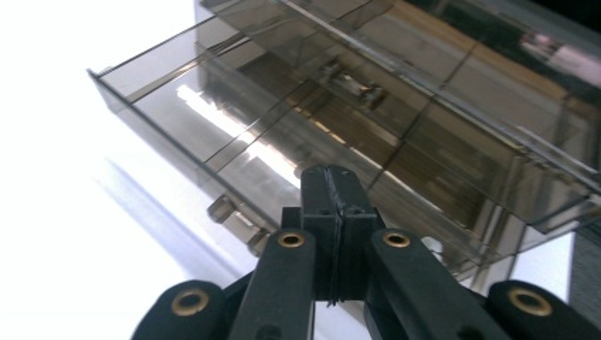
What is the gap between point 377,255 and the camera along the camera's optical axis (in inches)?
2.46

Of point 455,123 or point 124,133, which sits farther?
point 124,133

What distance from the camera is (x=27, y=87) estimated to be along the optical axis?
21.7 centimetres

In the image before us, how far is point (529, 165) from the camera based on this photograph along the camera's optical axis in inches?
5.09

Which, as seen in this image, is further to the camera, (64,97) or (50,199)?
(64,97)

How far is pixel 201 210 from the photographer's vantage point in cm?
19.1

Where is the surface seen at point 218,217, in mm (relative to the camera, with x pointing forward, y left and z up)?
(143, 38, -22)

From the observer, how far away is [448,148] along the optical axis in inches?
5.80

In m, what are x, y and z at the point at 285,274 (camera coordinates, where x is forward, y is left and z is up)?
(0.057, 0.003, -0.019)

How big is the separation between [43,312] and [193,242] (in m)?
0.073

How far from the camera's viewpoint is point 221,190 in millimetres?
144

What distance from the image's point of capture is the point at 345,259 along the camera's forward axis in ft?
0.244

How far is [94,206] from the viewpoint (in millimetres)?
179

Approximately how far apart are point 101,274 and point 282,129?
0.141 metres

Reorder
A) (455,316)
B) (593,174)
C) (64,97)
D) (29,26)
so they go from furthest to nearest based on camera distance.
(29,26), (64,97), (593,174), (455,316)

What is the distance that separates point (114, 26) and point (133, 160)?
6.00 inches

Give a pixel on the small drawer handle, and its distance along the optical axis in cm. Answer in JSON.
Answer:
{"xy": [234, 218], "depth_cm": 14.4}

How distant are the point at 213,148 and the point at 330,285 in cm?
16.7
